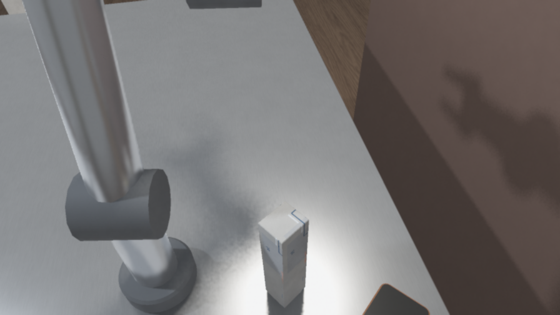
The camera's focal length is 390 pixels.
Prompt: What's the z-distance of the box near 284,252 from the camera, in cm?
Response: about 45 centimetres

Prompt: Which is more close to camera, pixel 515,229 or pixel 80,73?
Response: pixel 80,73

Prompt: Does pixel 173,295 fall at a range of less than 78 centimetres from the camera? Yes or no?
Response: yes

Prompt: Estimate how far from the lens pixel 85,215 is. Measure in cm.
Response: about 42 centimetres

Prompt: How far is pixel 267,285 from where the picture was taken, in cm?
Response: about 56 centimetres

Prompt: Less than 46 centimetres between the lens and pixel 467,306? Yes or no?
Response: no

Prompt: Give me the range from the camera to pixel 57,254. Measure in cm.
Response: about 63 centimetres

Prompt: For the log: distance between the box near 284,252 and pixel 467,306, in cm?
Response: about 91 centimetres

